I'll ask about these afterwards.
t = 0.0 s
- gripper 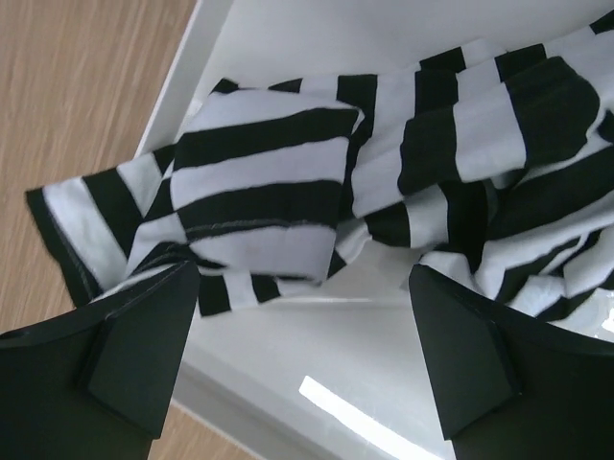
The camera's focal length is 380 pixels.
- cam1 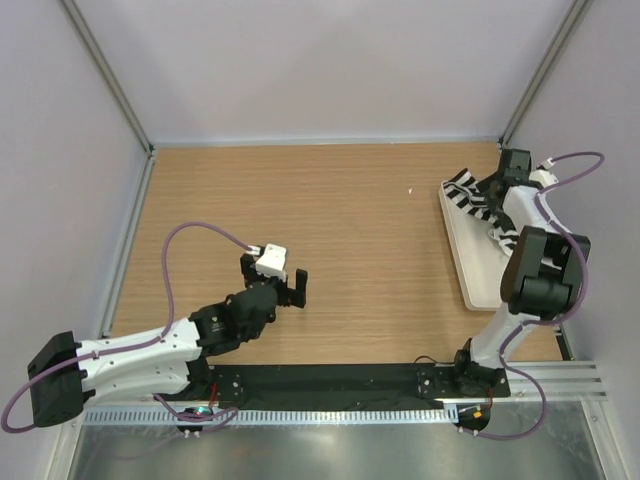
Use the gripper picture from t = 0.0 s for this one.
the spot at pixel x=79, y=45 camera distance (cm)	25.5
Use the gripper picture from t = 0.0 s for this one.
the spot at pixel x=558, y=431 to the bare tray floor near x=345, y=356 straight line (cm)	15.6
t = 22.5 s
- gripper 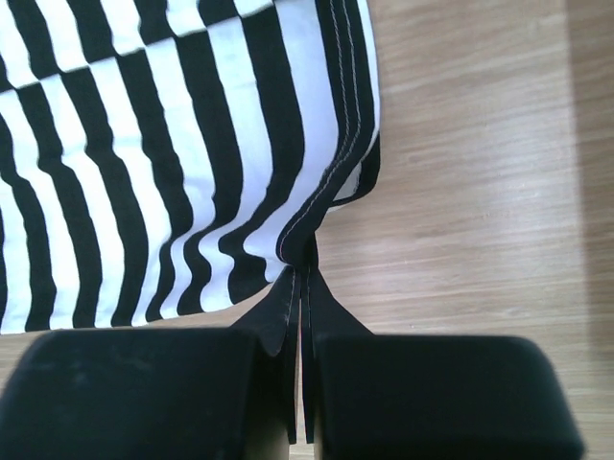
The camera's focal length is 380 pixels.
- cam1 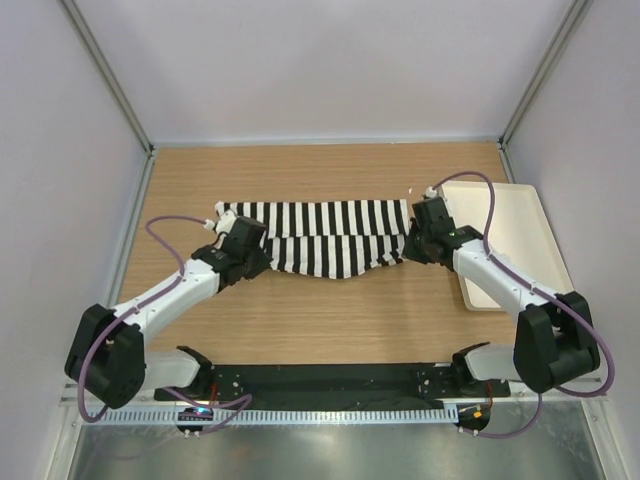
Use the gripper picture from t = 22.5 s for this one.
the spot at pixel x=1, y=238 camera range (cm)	26.6
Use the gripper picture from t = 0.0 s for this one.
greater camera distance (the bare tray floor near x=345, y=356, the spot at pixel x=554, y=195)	bare tray floor near x=345, y=356
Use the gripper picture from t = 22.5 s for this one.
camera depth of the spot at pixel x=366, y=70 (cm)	17.6
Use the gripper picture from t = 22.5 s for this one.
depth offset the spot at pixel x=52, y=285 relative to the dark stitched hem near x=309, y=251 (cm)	12.1
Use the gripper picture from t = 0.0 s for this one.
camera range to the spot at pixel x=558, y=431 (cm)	6.5
